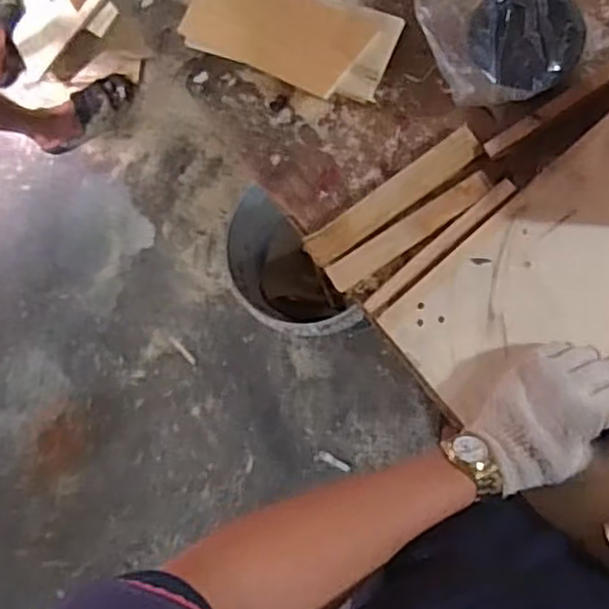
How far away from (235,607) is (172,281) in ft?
4.015

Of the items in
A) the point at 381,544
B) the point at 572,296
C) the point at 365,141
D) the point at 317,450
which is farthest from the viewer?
the point at 317,450

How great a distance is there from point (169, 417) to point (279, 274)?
1.388 feet

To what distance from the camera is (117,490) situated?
159.0 centimetres

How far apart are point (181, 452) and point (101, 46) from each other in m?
0.921

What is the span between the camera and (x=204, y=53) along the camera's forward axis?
774mm

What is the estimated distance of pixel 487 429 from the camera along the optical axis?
574 mm

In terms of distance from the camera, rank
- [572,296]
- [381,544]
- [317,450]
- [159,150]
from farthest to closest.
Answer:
[159,150] → [317,450] → [572,296] → [381,544]

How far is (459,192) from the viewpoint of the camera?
664mm

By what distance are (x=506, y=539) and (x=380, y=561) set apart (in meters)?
0.100

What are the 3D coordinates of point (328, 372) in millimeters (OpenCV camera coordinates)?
(52, 134, 1463)

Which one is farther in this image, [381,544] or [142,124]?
[142,124]

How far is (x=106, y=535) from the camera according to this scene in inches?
62.11

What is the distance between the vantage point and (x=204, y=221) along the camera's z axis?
159.0 centimetres

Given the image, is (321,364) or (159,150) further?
(159,150)

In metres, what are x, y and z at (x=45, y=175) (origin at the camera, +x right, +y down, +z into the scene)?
(-0.593, -0.305, 1.701)

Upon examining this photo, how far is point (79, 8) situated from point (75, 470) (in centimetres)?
101.0

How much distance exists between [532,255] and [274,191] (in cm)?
27.6

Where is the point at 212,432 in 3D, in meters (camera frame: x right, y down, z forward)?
(-0.184, 0.260, 1.531)

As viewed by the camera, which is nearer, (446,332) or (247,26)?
(446,332)

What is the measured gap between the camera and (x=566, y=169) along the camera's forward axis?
0.620 m

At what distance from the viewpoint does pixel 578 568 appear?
501mm

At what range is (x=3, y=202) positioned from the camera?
1720mm
